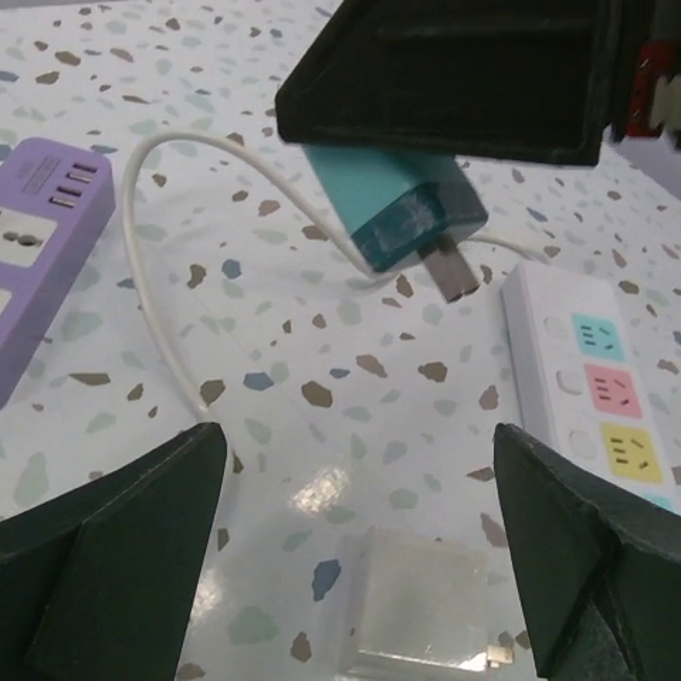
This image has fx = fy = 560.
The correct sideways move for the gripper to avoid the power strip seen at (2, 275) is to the right.
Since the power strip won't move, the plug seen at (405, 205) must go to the left in the image to meet it.
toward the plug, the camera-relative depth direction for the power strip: closer
